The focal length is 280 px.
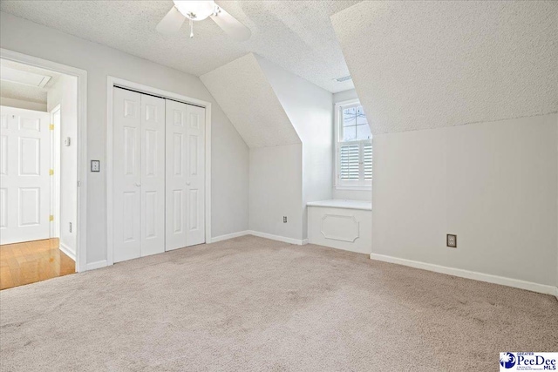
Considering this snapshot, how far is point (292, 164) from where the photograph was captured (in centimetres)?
419

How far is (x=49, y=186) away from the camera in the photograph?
14.5 feet

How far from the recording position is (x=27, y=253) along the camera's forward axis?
3570mm

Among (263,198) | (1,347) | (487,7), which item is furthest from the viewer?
(263,198)

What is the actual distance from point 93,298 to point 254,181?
114 inches

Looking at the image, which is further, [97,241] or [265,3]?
[97,241]

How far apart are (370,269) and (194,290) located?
1.79 m

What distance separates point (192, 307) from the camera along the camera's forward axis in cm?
208

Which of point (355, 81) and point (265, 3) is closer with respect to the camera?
point (265, 3)

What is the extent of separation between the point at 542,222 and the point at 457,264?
0.78m

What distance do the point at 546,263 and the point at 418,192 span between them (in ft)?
3.81

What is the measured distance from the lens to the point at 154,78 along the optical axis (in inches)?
138

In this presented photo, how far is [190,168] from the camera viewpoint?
3.94 metres

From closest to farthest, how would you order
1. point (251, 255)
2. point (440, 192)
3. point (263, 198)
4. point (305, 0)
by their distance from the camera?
point (305, 0) → point (440, 192) → point (251, 255) → point (263, 198)

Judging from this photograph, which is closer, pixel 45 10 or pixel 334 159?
pixel 45 10

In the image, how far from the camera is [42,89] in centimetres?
413

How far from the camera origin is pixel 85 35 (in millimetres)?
2840

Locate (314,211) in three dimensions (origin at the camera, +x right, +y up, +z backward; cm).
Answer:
(52, -37, -408)

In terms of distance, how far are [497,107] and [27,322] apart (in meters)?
4.03

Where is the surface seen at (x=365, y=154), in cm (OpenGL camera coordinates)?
(139, 50, -444)

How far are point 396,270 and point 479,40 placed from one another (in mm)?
2178

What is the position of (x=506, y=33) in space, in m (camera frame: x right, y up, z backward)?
(1.65, 1.11, -2.00)

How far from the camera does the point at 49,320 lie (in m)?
1.89
